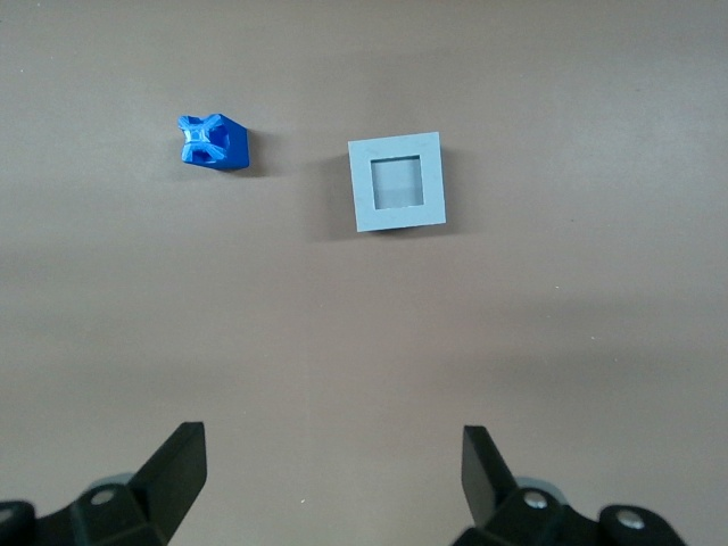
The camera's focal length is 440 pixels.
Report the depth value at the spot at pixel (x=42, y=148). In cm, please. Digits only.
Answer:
51.7
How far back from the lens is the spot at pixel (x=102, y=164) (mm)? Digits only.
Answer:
519
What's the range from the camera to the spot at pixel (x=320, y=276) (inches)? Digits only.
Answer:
21.1
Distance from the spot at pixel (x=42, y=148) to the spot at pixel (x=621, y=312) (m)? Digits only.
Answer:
0.728
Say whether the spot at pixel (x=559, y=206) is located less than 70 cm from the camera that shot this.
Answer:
Yes
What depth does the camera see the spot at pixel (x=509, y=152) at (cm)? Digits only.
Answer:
50.9
